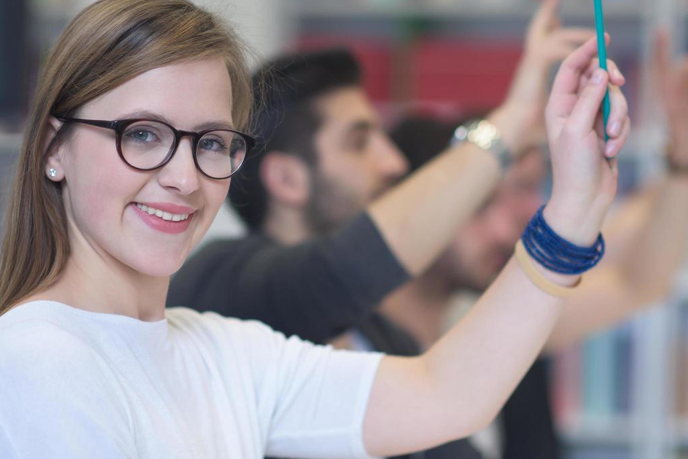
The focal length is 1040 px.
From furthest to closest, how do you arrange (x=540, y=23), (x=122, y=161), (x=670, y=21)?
(x=670, y=21) > (x=540, y=23) > (x=122, y=161)

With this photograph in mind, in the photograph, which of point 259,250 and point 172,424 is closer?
point 172,424

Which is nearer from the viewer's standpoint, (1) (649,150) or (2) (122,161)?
(2) (122,161)

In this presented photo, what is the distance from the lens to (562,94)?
1037mm

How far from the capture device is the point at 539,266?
1026 millimetres

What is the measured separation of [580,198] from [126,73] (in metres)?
0.45

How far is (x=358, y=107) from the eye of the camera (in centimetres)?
195

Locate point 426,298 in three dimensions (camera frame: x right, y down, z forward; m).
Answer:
(0.19, 0.15, 2.33)

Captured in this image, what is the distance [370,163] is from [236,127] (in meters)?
0.85

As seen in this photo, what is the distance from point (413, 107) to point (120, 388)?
260 cm

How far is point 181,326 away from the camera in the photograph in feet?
3.60

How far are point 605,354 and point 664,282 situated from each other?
1282 millimetres

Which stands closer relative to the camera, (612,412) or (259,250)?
(259,250)

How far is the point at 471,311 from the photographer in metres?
1.09

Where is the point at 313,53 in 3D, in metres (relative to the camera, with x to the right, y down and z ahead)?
(-0.06, -0.33, 1.92)

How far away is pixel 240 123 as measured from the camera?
3.72ft

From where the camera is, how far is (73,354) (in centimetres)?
89

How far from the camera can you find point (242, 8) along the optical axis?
130 inches

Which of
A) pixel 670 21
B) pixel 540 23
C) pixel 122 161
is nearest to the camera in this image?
pixel 122 161

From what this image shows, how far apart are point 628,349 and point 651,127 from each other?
0.75 meters

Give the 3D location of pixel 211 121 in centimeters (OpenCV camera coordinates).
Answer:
(-13, -10, 101)

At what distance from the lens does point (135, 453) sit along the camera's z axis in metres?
0.91

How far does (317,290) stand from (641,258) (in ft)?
3.35
